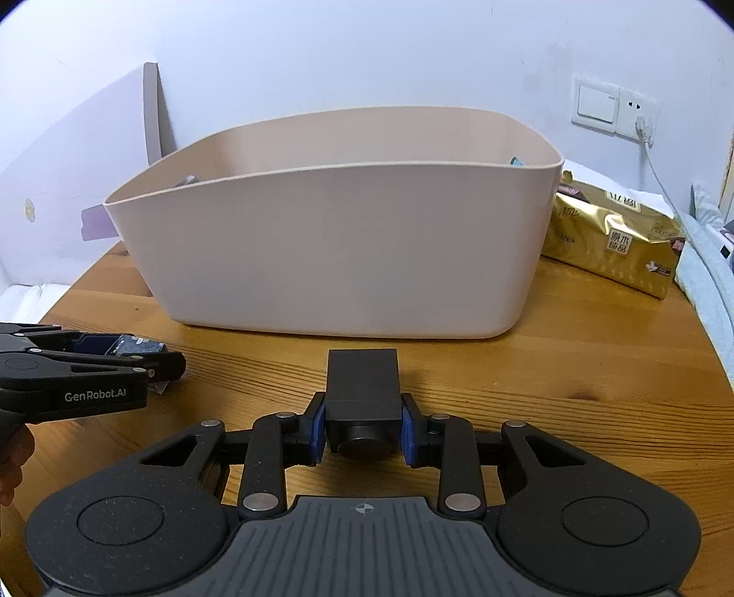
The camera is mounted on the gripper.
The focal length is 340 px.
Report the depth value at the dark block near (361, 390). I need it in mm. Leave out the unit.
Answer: 131
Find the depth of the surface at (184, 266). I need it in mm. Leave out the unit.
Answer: 189
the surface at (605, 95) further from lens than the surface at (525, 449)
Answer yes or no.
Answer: yes
